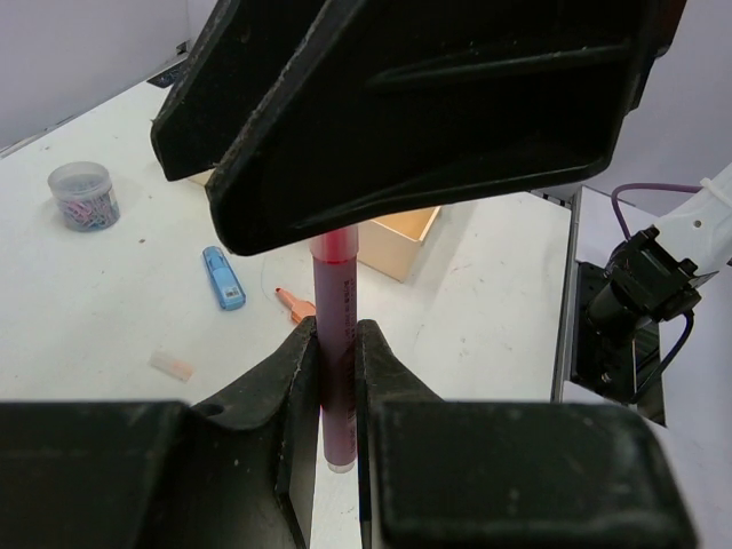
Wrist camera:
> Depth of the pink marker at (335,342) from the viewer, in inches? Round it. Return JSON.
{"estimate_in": 5}
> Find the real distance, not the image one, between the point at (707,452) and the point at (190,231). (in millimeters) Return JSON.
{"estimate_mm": 623}
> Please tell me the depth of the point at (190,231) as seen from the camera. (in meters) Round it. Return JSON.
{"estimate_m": 0.52}
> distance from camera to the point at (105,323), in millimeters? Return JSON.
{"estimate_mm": 431}
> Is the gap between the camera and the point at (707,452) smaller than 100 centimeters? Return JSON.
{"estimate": true}
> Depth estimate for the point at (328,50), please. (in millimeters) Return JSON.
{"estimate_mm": 67}
